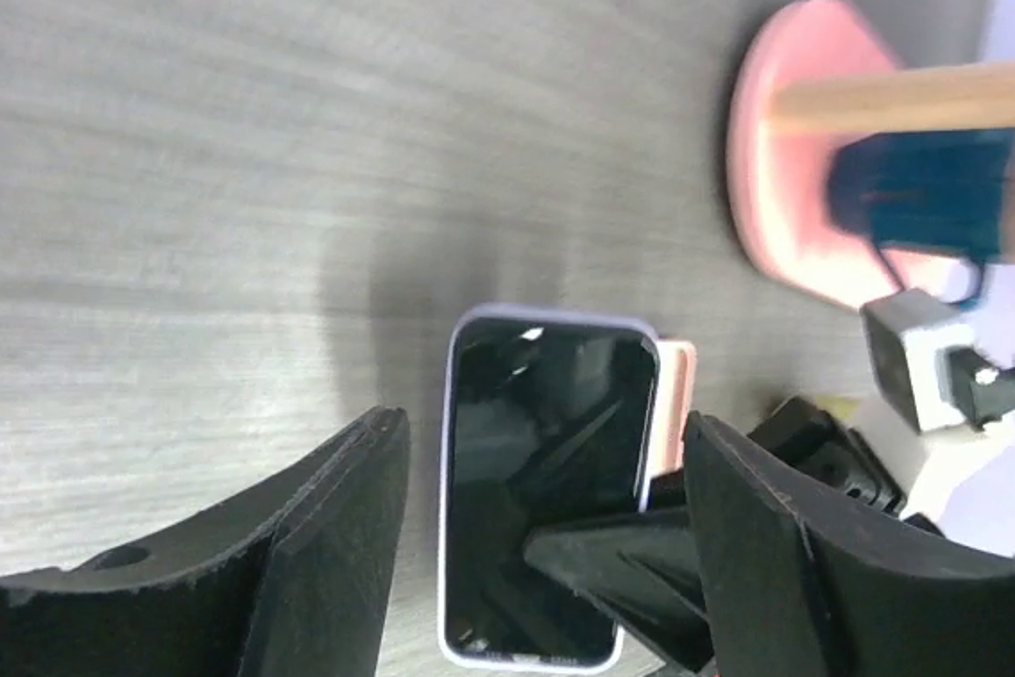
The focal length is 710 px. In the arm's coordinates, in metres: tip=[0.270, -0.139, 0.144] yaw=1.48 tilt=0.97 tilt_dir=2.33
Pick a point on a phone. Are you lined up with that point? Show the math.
Phone: at (548, 402)
Where the gripper would land if lowered straight down: (269, 326)
Gap right in the image ≈ 0.067 m
Gap up in the image ≈ -0.026 m
Image right, in the arm's axes = (cos(yaw), sin(yaw)) = (cos(1.48), sin(1.48)) = (0.091, 0.996)
Image up, in the arm's axes = (-sin(yaw), cos(yaw)) = (-0.996, 0.091)
Move = gap right · image right + gap up · image up = 0.067 · (0.091, 0.996) + (-0.026) · (-0.996, 0.091) = (0.032, 0.064) m
Goal = tip + move = (0.270, -0.139) + (0.032, 0.064) = (0.302, -0.075) m
Distance to move = √(0.032² + 0.064²) = 0.072 m
Lined up (within 0.02 m)? 0.072 ≥ 0.02, so no
